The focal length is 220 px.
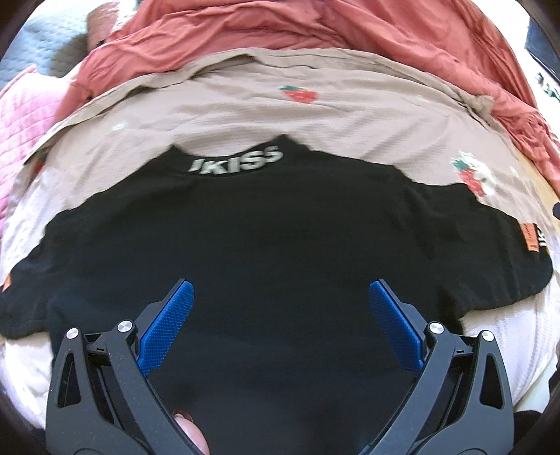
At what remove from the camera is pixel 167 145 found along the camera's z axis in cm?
22.9

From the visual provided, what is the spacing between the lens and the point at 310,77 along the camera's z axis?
12.37 inches

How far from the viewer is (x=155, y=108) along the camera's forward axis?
28.0 cm

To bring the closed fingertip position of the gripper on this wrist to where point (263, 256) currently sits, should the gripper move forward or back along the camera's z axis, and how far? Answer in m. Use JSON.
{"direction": "forward", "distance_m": 0.032}

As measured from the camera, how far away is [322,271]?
158 millimetres

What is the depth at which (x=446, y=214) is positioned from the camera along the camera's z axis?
0.175 metres

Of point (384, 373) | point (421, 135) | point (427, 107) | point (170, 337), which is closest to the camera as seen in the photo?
point (170, 337)

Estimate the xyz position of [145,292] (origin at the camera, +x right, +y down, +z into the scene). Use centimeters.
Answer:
(-10.8, 5.6, 14.3)

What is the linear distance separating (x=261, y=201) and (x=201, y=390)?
0.527 ft

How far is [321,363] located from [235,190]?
15.9cm

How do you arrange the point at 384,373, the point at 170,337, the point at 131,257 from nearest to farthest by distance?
1. the point at 170,337
2. the point at 384,373
3. the point at 131,257

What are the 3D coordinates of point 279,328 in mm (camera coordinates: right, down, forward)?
(0, 73, 136)

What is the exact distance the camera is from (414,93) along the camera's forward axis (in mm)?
319

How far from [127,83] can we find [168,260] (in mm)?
400

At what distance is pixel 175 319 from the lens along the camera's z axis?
86mm

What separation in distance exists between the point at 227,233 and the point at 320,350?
11.4cm

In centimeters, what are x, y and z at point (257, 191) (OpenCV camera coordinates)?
(-2.0, -2.8, 19.1)

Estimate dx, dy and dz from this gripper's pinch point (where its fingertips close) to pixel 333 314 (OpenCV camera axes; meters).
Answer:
(0.039, 0.030, 0.011)

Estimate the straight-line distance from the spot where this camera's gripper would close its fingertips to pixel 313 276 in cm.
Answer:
3.6

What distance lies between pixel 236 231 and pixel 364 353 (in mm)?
138

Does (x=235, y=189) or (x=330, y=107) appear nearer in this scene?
(x=235, y=189)

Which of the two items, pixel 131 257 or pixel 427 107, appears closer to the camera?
pixel 131 257

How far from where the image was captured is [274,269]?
158 mm

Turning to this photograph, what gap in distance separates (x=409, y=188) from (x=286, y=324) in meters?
0.182

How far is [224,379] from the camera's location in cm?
11.7

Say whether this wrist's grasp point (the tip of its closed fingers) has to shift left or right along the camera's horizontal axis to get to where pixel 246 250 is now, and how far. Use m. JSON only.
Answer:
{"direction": "left", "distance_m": 0.025}

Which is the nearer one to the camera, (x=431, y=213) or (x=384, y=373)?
(x=384, y=373)
